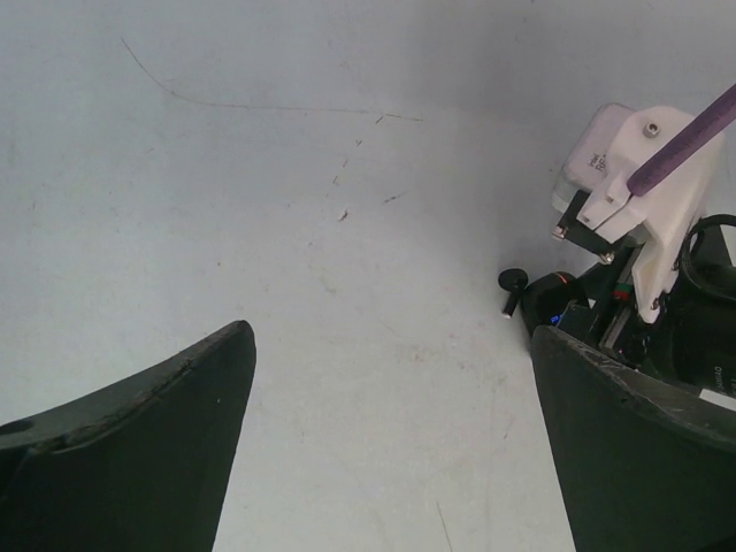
[request] With pixel x=94, y=431 as zero, what's the depth of pixel x=158, y=257, in cm? Round it. Don't use digits.
[reply] Eighteen centimetres.
[request] Find the depth of pixel x=87, y=173. Give it in cm. Round it. Don't use digits.
[reply] Twenty-five centimetres.
[request] Can you tell how far pixel x=179, y=420 is from the camera, in cm? Round it. Don't use digits.
[reply] Ten centimetres.
[request] If you stretched a string from pixel x=94, y=431 straight to pixel x=179, y=420, how long would it be, in cm? Round it. Don't use digits.
[reply] Three centimetres.
[request] How far away does pixel x=434, y=248 sit from the point where this was shot, in cm? Round it. Don't use digits.
[reply] Thirty centimetres.
[request] Range to pixel x=315, y=432, in cm? Round it. Don't use digits.
[reply] Twenty-eight centimetres.
[request] what is distance of pixel x=206, y=75 to the camera
Give it in cm. Round it. Don't use digits.
[reply] Twenty-seven centimetres.
